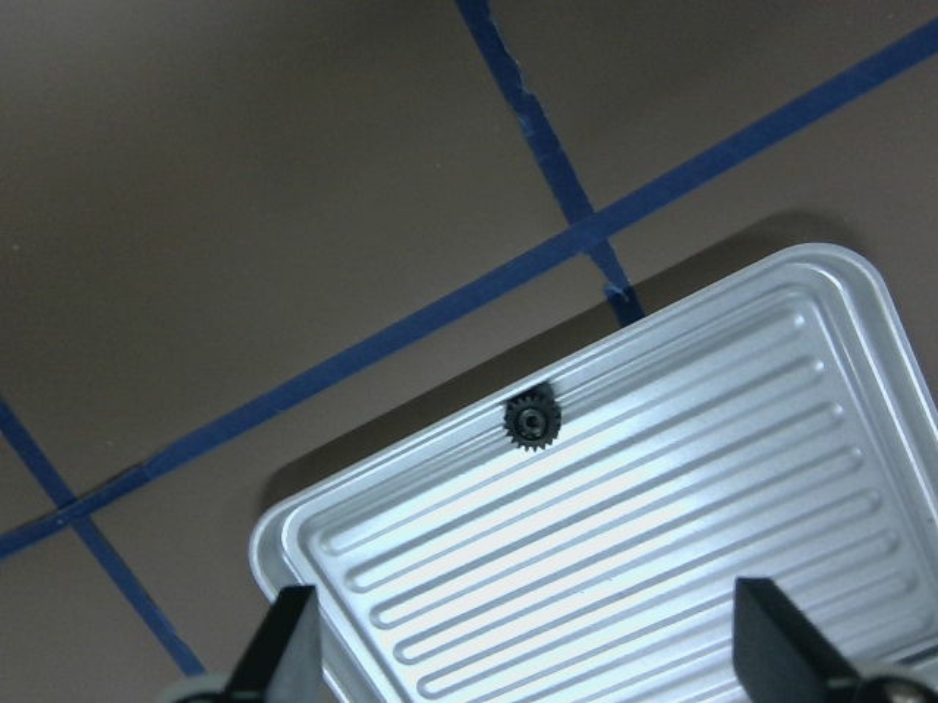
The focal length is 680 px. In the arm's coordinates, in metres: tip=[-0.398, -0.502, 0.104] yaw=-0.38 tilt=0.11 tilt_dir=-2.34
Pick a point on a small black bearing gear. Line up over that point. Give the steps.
Small black bearing gear: pixel (532, 413)
Spot straight below the gripper: (514, 442)
Error right in the image ≈ 0.006 m
Error up in the image ≈ 0.014 m
Image right, in the arm's axes = (cos(yaw), sin(yaw)) = (cos(-0.38), sin(-0.38)) = (0.929, -0.371)
Image up, in the arm's axes = (-sin(yaw), cos(yaw)) = (0.371, 0.929)
Move = error right · image right + error up · image up = 0.006 · (0.929, -0.371) + 0.014 · (0.371, 0.929) = (0.011, 0.011) m
New position = tip + move = (-0.398, -0.502) + (0.011, 0.011) = (-0.387, -0.491) m
Distance to move = √(0.011² + 0.011²) = 0.016 m
Lined up before the move (within 0.02 m)? 0.016 < 0.02, so yes
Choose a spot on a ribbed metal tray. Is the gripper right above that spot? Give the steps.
Ribbed metal tray: pixel (751, 435)
Spot straight below the gripper: (514, 442)
Error right in the image ≈ 0.090 m
Error up in the image ≈ 0.002 m
Image right, in the arm's axes = (cos(yaw), sin(yaw)) = (cos(-0.38), sin(-0.38)) = (0.929, -0.371)
Image up, in the arm's axes = (-sin(yaw), cos(yaw)) = (0.371, 0.929)
Move = error right · image right + error up · image up = 0.090 · (0.929, -0.371) + 0.002 · (0.371, 0.929) = (0.084, -0.032) m
New position = tip + move = (-0.398, -0.502) + (0.084, -0.032) = (-0.314, -0.534) m
Distance to move = √(0.084² + (-0.032)²) = 0.090 m
Lined up (within 0.02 m)? 0.090 ≥ 0.02, so no
